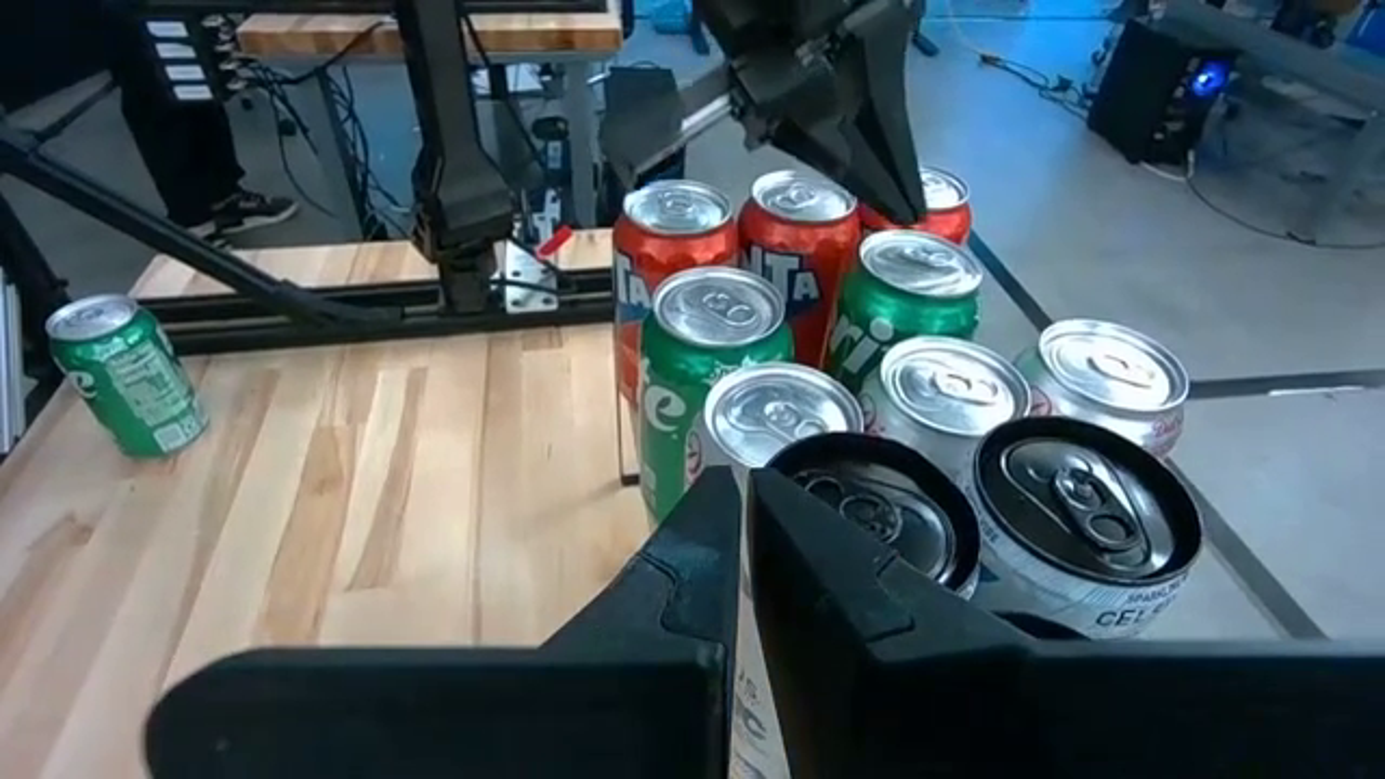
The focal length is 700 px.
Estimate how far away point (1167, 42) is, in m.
2.767
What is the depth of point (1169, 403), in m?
0.257
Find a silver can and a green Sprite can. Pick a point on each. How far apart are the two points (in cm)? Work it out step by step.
Silver can: pixel (1109, 379), depth ≈ 26.4 cm
Green Sprite can: pixel (912, 288), depth ≈ 29.6 cm
Gap in the image plane ≈ 7.6 cm
Depth gap = 29.6 - 26.4 = 3.2 cm
Total distance = √(gap in the image plane² + depth gap²) = √(7.6² + 3.2²) = 8.2 cm
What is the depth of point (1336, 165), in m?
2.909
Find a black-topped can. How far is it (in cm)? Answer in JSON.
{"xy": [1089, 518], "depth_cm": 17.0}
